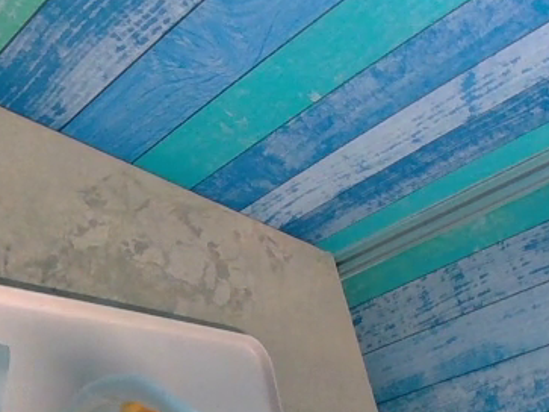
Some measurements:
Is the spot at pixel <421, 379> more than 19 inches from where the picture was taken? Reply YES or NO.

YES

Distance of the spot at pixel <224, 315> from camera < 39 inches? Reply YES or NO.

YES

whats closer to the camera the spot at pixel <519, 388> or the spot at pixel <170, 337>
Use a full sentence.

In this photo, of the spot at pixel <519, 388> and the spot at pixel <170, 337>, the one closer to the camera is the spot at pixel <170, 337>.

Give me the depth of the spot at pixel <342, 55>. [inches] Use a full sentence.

The estimated depth of the spot at pixel <342, 55> from the camera is 23.6 inches.

